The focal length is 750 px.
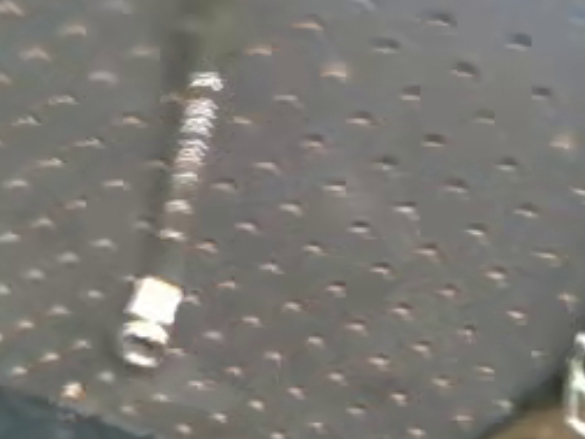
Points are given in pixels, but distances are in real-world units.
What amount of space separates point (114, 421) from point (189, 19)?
0.598 ft

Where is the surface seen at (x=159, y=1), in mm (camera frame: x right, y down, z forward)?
(-46, -74, 251)

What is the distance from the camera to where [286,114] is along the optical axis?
0.26 meters

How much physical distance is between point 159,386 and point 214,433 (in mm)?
32

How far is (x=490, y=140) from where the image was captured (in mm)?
260

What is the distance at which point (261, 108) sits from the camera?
263mm

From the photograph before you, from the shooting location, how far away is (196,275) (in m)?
0.29

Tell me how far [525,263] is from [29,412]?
8.51 inches

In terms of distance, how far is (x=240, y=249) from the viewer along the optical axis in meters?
0.29

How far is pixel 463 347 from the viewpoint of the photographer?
295mm

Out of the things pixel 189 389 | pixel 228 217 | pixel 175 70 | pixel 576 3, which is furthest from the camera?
pixel 189 389

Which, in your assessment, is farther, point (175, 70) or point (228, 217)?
point (228, 217)

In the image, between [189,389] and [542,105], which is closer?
[542,105]

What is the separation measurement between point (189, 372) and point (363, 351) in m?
0.07

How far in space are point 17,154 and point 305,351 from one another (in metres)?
0.14

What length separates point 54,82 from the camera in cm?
26.7

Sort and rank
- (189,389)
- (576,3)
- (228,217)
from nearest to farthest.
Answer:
(576,3), (228,217), (189,389)

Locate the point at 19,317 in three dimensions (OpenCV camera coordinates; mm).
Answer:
(-117, 42, 313)

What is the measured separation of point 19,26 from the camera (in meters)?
0.26

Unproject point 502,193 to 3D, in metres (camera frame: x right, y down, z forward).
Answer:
(0.071, -0.009, 0.267)

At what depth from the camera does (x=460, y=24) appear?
24.5cm

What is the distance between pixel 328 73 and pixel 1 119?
0.407 feet

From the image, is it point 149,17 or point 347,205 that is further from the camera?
point 347,205
